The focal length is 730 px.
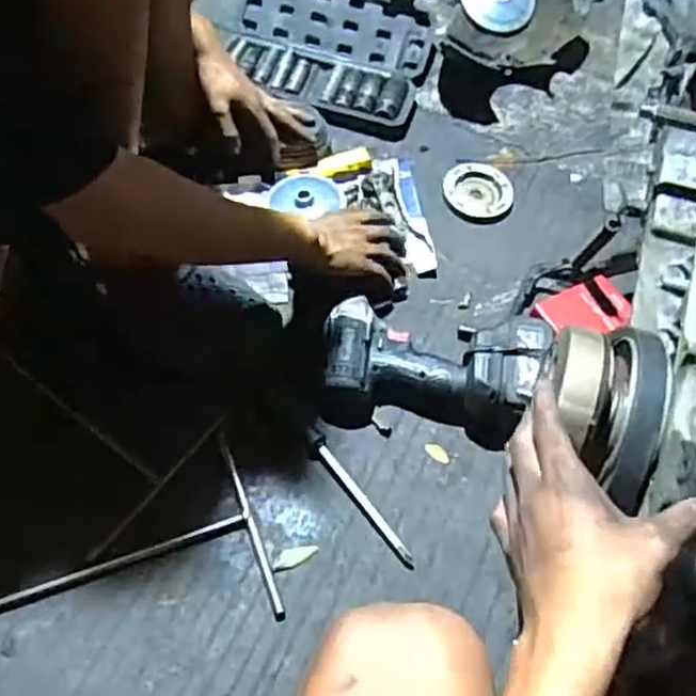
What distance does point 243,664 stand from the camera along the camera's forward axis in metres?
0.665

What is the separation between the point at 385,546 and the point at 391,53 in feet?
2.247

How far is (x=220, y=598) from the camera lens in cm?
69.1

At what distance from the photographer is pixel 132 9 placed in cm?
54.5

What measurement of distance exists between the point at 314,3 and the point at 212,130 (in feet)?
1.005

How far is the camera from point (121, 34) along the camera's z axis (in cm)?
55.3

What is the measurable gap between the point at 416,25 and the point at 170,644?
2.778 feet

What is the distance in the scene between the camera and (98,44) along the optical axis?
55.3 centimetres

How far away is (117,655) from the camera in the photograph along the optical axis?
2.184ft

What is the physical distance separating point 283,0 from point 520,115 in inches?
14.92

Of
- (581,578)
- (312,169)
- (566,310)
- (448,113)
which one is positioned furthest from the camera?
(448,113)

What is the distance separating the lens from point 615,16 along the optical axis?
1090 millimetres

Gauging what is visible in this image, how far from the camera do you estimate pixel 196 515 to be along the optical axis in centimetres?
72.6

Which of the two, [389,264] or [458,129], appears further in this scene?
[458,129]

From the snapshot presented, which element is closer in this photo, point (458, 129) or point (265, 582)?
point (265, 582)

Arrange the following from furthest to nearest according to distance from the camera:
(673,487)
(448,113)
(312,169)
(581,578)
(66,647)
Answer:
(448,113) → (312,169) → (66,647) → (673,487) → (581,578)

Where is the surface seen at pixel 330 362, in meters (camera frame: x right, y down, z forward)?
(-0.019, 0.015, 0.765)

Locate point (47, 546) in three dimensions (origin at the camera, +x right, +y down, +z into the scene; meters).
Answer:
(-0.291, 0.192, 0.705)

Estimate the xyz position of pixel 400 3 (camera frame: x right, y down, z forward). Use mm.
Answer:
(74, -482, 1010)

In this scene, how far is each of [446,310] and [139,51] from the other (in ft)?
1.482

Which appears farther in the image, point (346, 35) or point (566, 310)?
point (346, 35)

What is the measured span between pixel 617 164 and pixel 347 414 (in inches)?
20.97

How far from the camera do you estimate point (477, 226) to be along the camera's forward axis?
934 mm
